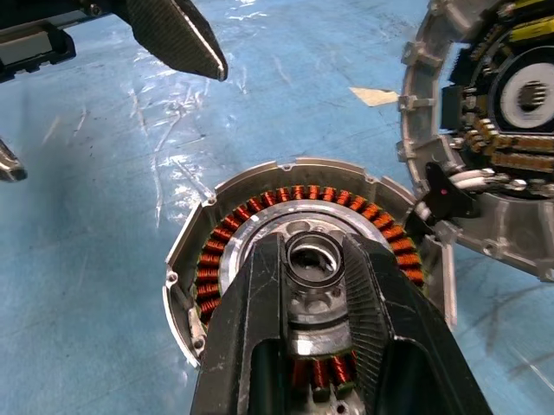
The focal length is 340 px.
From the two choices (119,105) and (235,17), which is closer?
(119,105)

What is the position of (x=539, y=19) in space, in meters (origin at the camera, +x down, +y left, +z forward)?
(-0.046, -0.065, 0.083)

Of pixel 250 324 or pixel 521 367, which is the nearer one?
pixel 250 324

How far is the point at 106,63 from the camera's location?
28.2 cm

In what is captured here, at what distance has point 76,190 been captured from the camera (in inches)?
7.43

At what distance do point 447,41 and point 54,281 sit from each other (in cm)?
18.0

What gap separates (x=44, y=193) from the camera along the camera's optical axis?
189 millimetres

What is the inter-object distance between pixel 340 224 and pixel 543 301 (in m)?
0.087

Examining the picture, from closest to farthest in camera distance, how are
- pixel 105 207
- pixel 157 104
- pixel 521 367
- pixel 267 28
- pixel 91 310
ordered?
pixel 521 367, pixel 91 310, pixel 105 207, pixel 157 104, pixel 267 28

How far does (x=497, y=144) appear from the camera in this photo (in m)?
0.095

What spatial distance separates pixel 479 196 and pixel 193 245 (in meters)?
0.092

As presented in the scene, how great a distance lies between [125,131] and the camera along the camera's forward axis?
0.220 meters

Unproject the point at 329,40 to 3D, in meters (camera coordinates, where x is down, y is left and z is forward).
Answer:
(-0.137, -0.047, 0.278)

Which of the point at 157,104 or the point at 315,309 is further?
the point at 157,104

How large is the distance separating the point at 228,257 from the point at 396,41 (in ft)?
0.805

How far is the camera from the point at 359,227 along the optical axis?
0.369ft

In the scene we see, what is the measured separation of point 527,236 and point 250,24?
0.295 m

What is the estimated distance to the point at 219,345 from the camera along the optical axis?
6.2 centimetres

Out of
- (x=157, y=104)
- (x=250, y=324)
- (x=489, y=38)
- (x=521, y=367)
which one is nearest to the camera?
(x=250, y=324)

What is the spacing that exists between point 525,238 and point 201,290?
92 mm

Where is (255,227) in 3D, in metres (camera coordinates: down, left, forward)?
(0.007, 0.006, 0.115)

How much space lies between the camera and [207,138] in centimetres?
20.8

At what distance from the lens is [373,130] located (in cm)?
20.2
